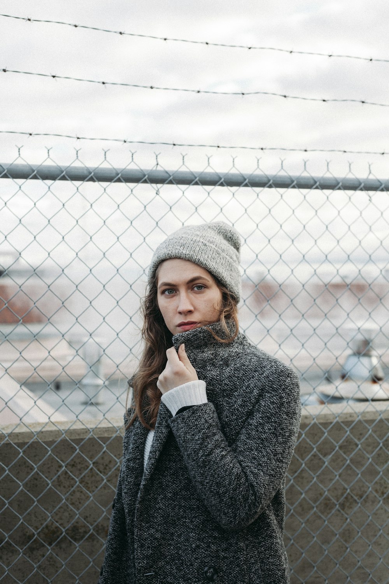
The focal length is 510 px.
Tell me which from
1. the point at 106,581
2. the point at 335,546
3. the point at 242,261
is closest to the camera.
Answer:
the point at 106,581

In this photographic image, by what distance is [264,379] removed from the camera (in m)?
1.42

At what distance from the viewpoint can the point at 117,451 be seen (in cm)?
251

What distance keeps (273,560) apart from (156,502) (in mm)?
365

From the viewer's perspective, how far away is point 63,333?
2322 millimetres

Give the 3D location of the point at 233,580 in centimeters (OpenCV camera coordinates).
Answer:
(11, 78, 138)

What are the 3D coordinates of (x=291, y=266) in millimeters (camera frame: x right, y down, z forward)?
(512, -137, 2676)

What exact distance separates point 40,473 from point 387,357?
1501cm

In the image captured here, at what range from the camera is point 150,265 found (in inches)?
67.2

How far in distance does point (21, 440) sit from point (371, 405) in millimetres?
1935

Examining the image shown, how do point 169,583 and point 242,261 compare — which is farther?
point 242,261

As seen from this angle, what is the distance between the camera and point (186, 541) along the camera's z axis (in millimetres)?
1433

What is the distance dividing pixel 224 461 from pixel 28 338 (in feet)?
43.6

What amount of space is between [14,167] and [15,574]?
185 cm

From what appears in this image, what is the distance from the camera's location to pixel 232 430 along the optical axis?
141cm

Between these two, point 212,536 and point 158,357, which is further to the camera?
point 158,357

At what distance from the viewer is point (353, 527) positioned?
282 cm

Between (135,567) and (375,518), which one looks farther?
(375,518)

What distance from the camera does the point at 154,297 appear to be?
1.79 m

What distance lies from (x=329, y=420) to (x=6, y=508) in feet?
5.66

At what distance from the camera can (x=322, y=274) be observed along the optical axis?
4.20 metres

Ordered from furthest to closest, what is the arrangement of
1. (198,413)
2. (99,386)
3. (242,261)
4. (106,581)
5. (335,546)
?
(99,386)
(335,546)
(242,261)
(106,581)
(198,413)

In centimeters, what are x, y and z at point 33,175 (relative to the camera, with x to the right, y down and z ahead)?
(-67, -48, 210)
